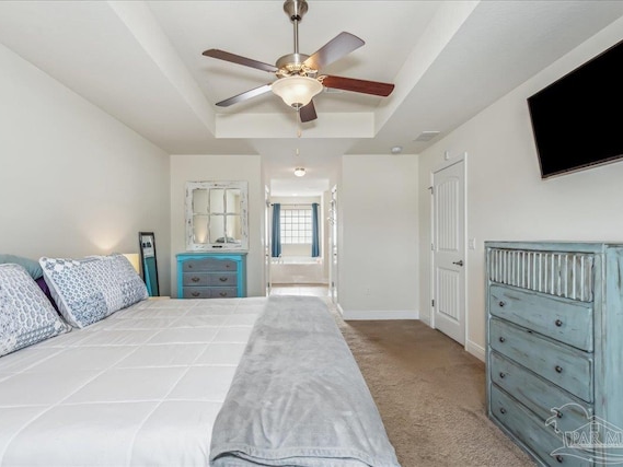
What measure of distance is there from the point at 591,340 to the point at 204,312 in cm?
200

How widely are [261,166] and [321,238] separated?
5.40 meters

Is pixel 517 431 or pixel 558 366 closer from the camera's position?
pixel 558 366

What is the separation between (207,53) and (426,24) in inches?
58.8

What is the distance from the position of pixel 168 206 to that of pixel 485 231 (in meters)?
3.89

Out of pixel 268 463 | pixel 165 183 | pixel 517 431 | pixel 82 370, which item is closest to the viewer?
pixel 268 463

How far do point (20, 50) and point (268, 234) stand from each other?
3.97 m

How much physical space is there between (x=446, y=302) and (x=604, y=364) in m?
2.50

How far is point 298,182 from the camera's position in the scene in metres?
7.42

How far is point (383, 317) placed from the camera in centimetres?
461

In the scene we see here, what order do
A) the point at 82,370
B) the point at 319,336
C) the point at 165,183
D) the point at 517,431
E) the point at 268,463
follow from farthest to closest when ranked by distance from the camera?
the point at 165,183 → the point at 517,431 → the point at 319,336 → the point at 82,370 → the point at 268,463

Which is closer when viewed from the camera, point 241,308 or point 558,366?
point 558,366

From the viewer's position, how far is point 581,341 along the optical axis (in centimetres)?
144

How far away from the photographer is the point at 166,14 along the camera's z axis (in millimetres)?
2047

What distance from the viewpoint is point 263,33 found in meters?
2.28

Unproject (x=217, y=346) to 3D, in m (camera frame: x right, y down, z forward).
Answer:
(-0.42, 0.50, 1.40)

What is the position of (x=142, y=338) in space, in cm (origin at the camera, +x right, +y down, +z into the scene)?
(-81, 51, 151)

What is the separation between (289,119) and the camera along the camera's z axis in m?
3.71

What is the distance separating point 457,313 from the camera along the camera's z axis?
3.59m

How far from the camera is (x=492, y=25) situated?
5.76 ft

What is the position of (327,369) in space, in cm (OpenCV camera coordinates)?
(6, 48, 114)

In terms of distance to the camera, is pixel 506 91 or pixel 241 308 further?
pixel 506 91

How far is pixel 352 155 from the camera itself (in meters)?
4.60
